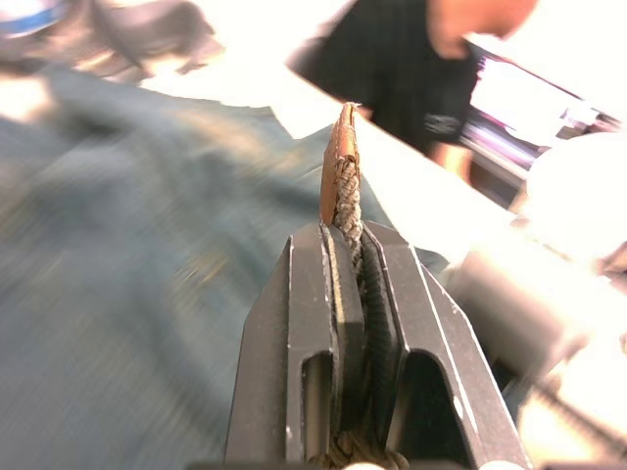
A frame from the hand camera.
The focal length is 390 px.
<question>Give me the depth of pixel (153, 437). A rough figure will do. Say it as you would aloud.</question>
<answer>One hundred seventy-three millimetres</answer>
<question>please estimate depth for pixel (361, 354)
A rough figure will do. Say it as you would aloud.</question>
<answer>Sixty-two millimetres</answer>
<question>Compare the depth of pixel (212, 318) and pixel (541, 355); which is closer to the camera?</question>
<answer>Pixel (541, 355)</answer>
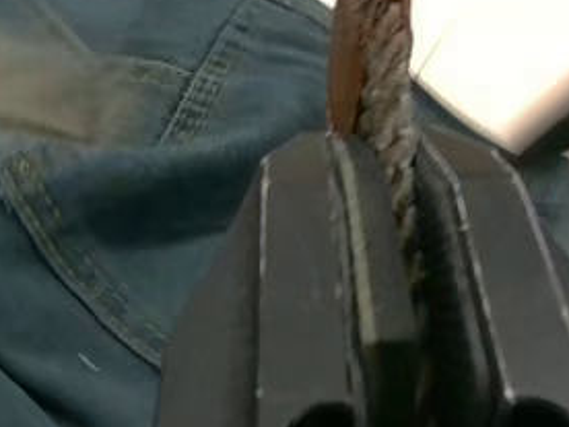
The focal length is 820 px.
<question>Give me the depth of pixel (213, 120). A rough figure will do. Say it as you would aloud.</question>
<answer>Two hundred ninety-seven millimetres</answer>
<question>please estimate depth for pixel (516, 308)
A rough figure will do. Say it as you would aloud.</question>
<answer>Sixty-two millimetres</answer>
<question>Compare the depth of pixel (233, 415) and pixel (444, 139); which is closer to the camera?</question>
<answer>Pixel (233, 415)</answer>
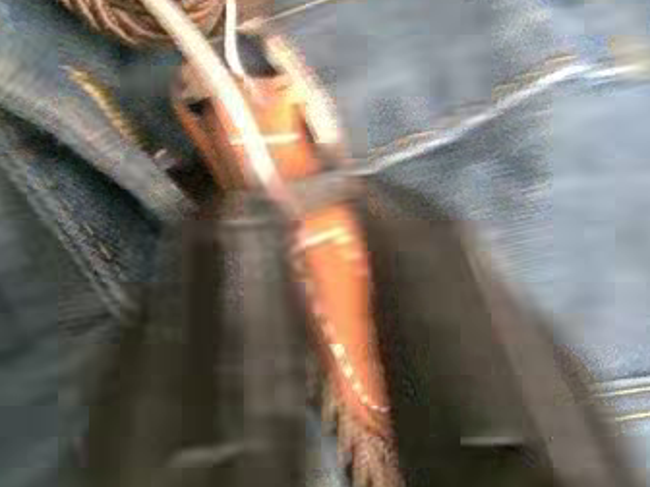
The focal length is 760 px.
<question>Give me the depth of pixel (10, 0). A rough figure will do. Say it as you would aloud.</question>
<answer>One hundred twenty-three millimetres</answer>
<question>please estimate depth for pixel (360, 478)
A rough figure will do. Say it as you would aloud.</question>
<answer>Eighty-five millimetres</answer>
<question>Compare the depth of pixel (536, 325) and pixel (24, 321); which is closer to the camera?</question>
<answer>Pixel (536, 325)</answer>
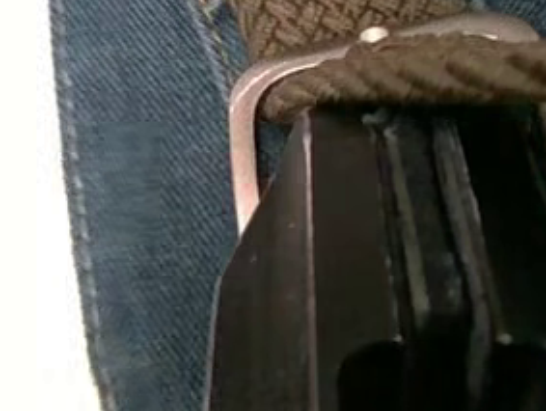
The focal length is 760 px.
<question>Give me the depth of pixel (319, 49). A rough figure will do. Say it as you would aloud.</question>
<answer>Ninety-seven millimetres</answer>
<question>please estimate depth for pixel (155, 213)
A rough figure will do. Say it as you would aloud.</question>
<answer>One hundred six millimetres</answer>
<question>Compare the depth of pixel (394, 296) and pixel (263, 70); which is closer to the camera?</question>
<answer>Pixel (394, 296)</answer>
